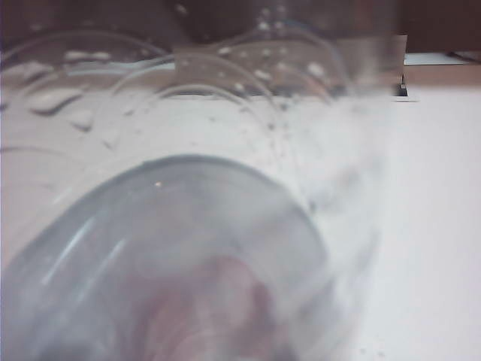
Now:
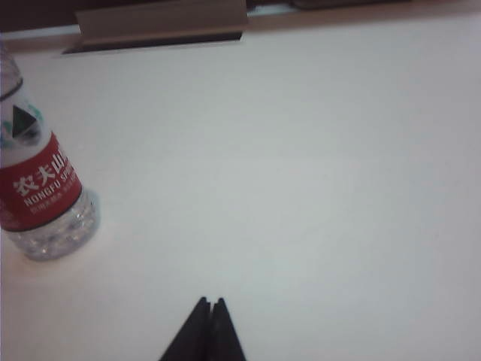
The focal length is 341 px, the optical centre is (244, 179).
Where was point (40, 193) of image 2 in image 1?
out of view
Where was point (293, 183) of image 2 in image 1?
out of view
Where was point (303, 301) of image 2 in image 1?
out of view
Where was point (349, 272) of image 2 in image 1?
out of view
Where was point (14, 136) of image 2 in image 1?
out of view
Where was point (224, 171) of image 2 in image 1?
out of view
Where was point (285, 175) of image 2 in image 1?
out of view
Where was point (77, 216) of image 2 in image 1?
out of view
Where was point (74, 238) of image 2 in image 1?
out of view
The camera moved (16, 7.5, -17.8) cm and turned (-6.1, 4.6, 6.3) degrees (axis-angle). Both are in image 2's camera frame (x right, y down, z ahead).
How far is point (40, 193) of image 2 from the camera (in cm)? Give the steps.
Same point in image 1: out of view, so can't triangulate
Depth by eye ≈ 23.6 cm
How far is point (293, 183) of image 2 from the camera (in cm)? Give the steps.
Same point in image 1: out of view, so can't triangulate
Depth by eye ≈ 29.6 cm
